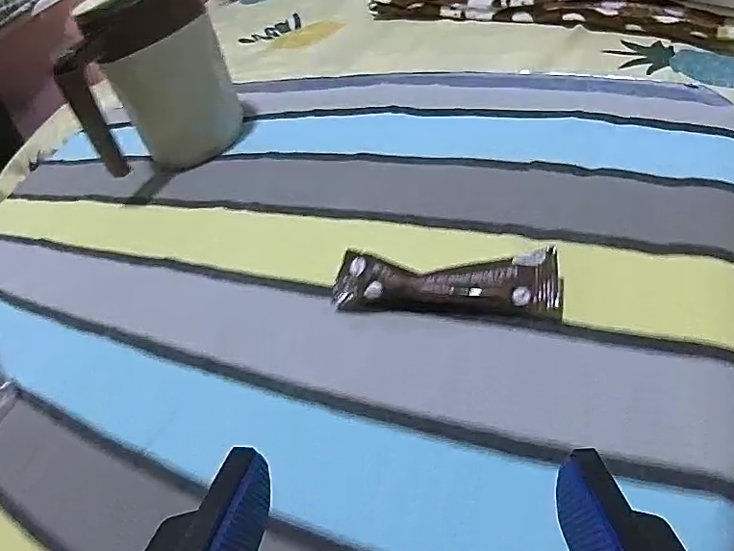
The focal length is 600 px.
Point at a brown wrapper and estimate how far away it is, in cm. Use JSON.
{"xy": [450, 282], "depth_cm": 23.4}
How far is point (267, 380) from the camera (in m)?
0.233
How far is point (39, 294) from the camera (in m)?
0.325
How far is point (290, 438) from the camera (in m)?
0.211
